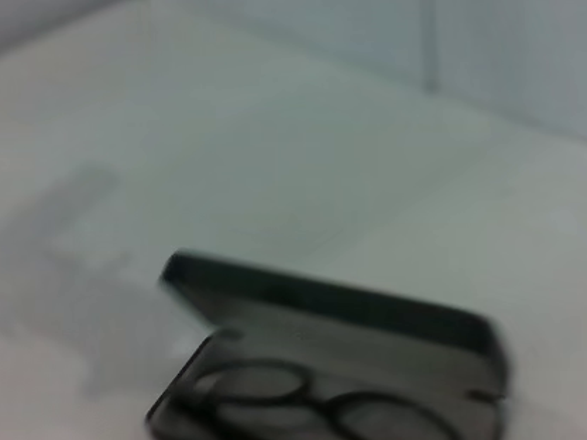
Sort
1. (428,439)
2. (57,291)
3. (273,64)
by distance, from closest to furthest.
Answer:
(428,439) < (57,291) < (273,64)

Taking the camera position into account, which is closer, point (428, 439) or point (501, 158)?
point (428, 439)

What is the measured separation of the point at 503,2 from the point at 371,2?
12.8cm

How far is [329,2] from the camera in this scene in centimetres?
72.5

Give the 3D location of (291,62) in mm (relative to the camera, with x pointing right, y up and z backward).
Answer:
(-2, 147, -793)

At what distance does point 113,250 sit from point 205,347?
135 mm

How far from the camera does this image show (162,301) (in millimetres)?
560

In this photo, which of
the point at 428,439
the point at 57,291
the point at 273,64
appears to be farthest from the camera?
the point at 273,64

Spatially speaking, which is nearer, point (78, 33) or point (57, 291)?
point (57, 291)

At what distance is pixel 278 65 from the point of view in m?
0.791

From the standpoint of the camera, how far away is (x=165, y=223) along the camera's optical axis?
24.61 inches

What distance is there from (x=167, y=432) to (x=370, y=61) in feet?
1.261

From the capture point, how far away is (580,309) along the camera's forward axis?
49.6 cm

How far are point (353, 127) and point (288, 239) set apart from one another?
0.468 ft

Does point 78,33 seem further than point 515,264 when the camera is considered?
Yes

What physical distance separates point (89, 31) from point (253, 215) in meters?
0.404

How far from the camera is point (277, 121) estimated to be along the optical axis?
712mm

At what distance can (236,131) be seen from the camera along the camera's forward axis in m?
0.710

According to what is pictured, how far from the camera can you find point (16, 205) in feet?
2.210

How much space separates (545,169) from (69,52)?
510 millimetres

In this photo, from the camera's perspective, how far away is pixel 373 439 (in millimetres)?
448

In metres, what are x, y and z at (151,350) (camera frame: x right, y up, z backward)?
(-0.087, -0.080, -0.527)

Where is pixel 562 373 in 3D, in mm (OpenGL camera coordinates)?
(146, -83, -464)
